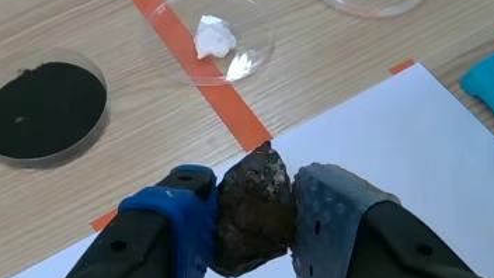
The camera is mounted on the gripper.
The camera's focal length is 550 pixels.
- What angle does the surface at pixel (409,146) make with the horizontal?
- Approximately 1 deg
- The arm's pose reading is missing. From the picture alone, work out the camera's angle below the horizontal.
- Approximately 56 deg
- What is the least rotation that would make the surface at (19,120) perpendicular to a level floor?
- Approximately 87 deg
